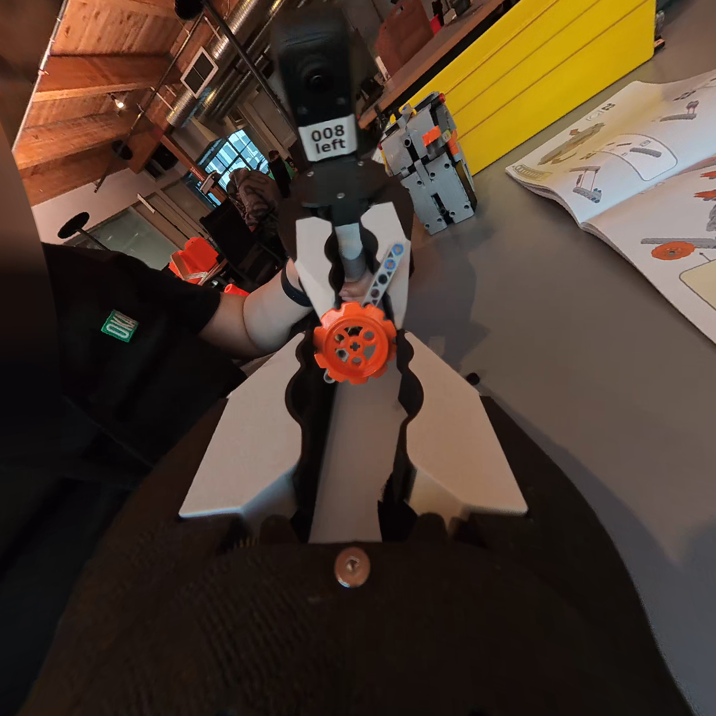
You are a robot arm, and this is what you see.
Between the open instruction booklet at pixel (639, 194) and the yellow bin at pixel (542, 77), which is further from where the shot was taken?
That's the yellow bin.
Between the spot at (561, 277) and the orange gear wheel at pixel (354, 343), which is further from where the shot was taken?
That's the spot at (561, 277).
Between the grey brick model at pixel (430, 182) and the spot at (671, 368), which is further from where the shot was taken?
That's the grey brick model at pixel (430, 182).
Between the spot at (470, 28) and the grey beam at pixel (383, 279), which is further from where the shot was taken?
That's the spot at (470, 28).
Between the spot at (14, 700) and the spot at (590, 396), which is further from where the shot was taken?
That's the spot at (14, 700).
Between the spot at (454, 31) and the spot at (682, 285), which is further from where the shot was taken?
That's the spot at (454, 31).
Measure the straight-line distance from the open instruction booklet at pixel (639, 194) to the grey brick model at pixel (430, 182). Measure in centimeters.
Best guess: 18.4 centimeters.
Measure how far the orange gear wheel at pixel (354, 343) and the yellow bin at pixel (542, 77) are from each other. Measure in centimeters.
Looks like 40.0 centimeters.
